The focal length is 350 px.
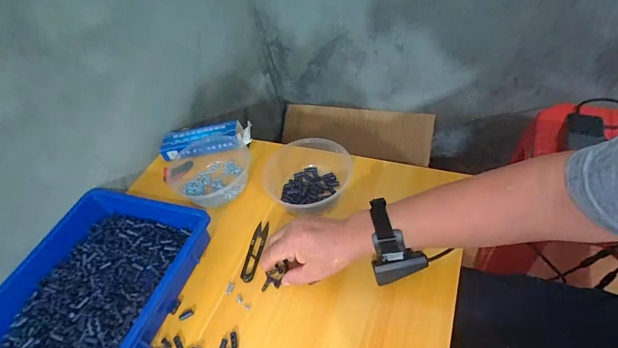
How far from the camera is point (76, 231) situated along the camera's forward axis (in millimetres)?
572

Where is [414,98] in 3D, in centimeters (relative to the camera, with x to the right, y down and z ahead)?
(28.7, -20.5, 95.7)

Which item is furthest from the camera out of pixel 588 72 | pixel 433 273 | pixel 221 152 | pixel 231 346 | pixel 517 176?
pixel 588 72

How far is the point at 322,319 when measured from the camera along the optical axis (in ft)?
1.506

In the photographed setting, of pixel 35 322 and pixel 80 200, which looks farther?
pixel 80 200

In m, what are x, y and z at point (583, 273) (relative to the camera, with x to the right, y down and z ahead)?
(0.488, 0.177, 0.622)

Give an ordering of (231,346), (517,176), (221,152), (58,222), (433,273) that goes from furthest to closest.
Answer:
(221,152) → (58,222) → (433,273) → (231,346) → (517,176)

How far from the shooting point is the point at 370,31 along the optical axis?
33.38 inches

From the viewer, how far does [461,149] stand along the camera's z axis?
39.39 inches

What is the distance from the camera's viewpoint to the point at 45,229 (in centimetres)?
53.3

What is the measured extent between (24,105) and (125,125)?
0.564ft

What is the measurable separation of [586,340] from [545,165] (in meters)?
0.197

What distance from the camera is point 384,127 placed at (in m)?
1.035

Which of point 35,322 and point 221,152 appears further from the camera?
point 221,152

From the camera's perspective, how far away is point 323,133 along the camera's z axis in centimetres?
109.5

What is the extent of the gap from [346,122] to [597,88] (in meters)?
0.592

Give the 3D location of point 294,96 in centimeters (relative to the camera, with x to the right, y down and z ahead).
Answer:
(-4.5, -23.3, 104.9)

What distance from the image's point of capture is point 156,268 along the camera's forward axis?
52.5 cm

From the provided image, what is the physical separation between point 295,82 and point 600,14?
697 millimetres

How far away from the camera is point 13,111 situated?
47.8 cm

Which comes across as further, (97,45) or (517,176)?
(97,45)

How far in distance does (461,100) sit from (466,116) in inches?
1.72

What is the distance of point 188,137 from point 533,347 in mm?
628
